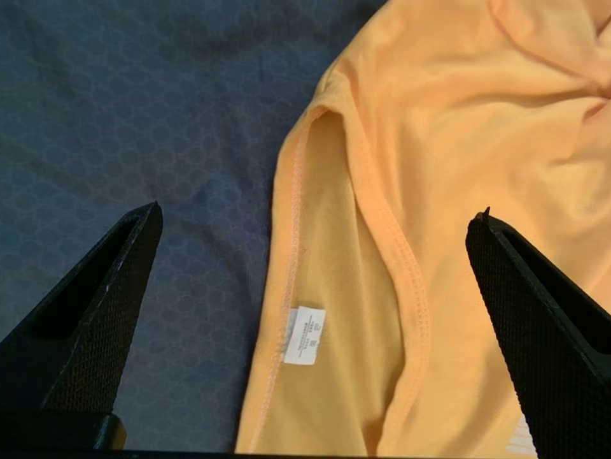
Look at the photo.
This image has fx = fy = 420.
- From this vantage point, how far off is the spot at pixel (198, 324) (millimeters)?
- Depth: 175 millimeters.
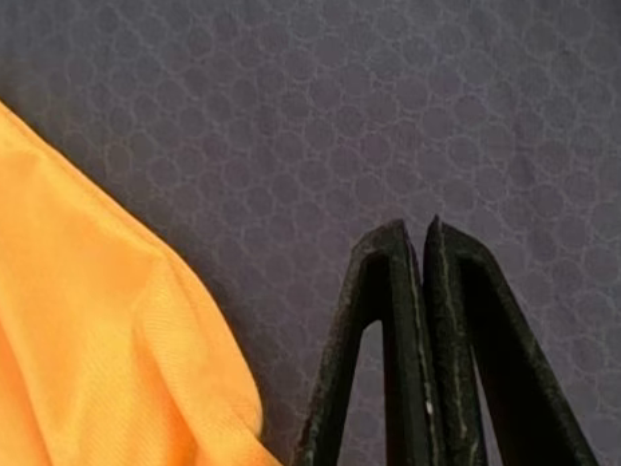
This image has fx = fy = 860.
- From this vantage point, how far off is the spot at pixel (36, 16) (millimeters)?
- Depth: 230 millimeters.
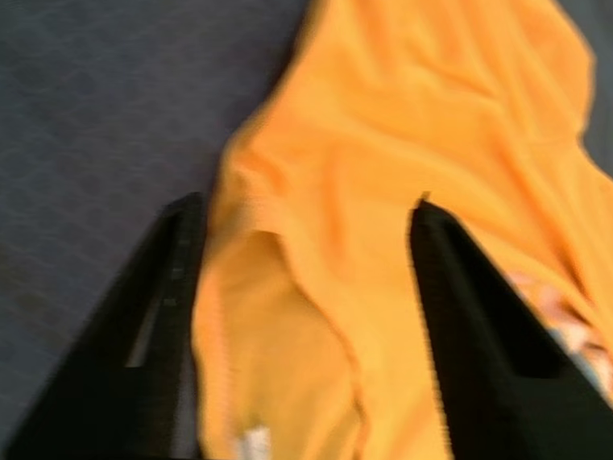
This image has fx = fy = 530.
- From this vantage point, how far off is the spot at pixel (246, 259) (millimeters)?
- Depth: 171 millimeters.
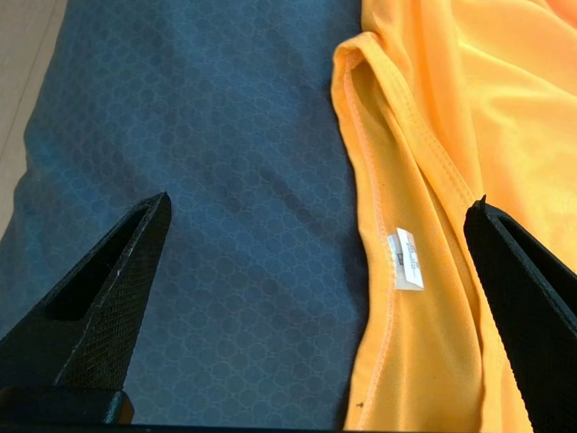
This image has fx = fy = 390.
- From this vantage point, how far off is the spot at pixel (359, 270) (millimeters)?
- Depth: 179 millimeters.
